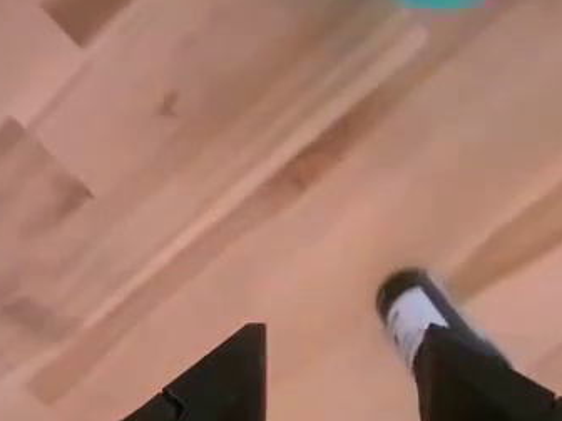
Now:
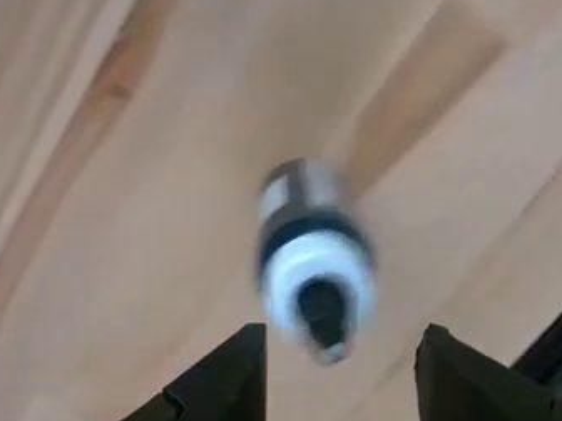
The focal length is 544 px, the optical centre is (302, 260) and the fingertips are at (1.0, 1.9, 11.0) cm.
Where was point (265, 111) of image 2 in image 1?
[408, 225]
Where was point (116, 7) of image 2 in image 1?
[325, 116]
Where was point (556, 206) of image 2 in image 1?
out of view
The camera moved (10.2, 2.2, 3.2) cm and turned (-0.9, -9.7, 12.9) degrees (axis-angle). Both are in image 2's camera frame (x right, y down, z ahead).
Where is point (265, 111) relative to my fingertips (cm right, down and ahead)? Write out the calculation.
Same point in image 1: (408, 225)
Lens distortion: small
With the camera's turn undone = (408, 225) rotated by (0.9, 9.7, -12.9) degrees = (495, 180)
Disparity in x = 495 - 265 = 230 px
Pixels from centre = 495 - 302 = 193 px
Depth = (focal length * move right - pixels from centre * move ahead) / disparity = (544 * 10.2 - 193 * 3.2) / 230 = (5548.8 - 617.6) / 230 = 4931.2 / 230 = 21.4 cm
Right of the camera = (x - centre x) * depth / focal length = (265 - 302) * 21.4 / 544 = -1.5 cm
Down from the camera = (y - centre y) * depth / focal length = (111 - 260) * 21.4 / 544 = -5.9 cm
From the fingertips = (right, down, depth) - fingertips = (-1.5, -5.9, 21.4) - (1.0, 1.9, 11.0) = (-2.5, -7.8, 10.4) cm
Between the fingers? no
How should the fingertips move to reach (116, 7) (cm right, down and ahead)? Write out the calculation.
Same point in image 1: (325, 116)
Lens distortion: small
With the camera's turn undone = (325, 116) rotated by (0.9, 9.7, -12.9) degrees = (384, 92)
Disparity in x = 384 - 116 = 268 px
Pixels from centre = 384 - 302 = 82 px
Depth = (focal length * move right - pixels from centre * move ahead) / disparity = (544 * 10.2 - 82 * 3.2) / 268 = (5548.8 - 262.4) / 268 = 5286.4 / 268 = 19.7 cm
Right of the camera: about -6.8 cm
Down from the camera: about -9.3 cm
From the fingertips = (right, down, depth) - fingertips = (-6.8, -9.3, 19.7) - (1.0, 1.9, 11.0) = (-7.8, -11.2, 8.7) cm
Between the fingers? no
